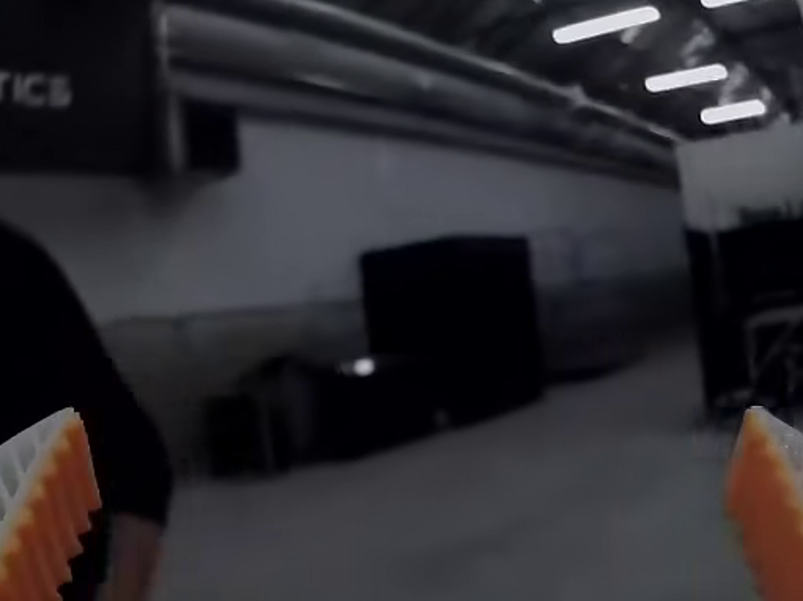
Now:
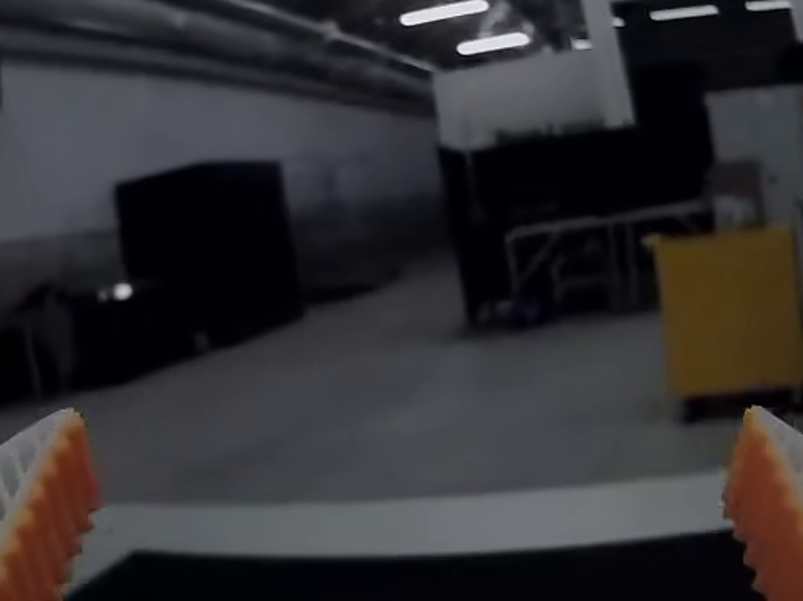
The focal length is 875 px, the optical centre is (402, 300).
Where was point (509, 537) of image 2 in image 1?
out of view
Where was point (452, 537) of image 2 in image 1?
out of view
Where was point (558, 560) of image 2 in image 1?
out of view
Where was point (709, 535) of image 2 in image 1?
out of view
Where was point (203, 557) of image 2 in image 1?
out of view
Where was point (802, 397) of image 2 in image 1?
out of view
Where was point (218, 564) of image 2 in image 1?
out of view
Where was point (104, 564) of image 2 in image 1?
out of view
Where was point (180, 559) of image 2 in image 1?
out of view
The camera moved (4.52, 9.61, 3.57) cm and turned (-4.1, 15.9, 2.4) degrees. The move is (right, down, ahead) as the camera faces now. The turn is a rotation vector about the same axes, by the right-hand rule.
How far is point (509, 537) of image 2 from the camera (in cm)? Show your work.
In image 1: out of view, so can't triangulate
Depth by eye ≈ 104.2 cm
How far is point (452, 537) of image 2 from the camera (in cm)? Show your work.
In image 1: out of view, so can't triangulate
Depth by eye ≈ 108.0 cm
